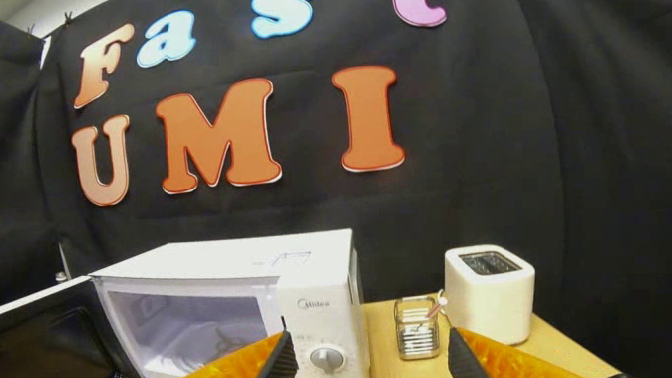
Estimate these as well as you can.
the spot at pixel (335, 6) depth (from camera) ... 74 centimetres
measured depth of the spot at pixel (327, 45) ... 74 centimetres
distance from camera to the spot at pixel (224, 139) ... 75 centimetres
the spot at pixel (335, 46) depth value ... 74 centimetres
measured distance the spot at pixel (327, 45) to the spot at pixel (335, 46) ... 2 centimetres
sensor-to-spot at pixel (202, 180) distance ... 76 centimetres
